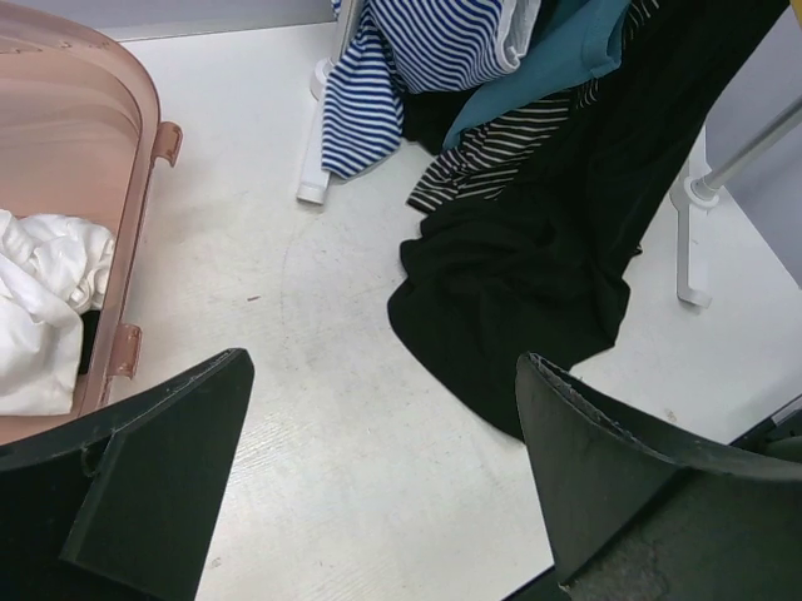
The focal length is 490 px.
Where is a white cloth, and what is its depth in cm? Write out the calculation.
Position in the image: (54, 256)
Opposite edges: (57, 215), (57, 413)
Span in the image = 413 - 215 = 198 px
Physical span ≈ 16.8 cm
Depth = focal length · physical span / span in the image = 490 · 16.8 / 198 = 41.6 cm
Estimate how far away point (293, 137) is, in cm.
56.9
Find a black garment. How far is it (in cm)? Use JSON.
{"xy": [516, 274], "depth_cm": 51.7}
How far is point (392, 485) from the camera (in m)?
0.45
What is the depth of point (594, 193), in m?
0.49
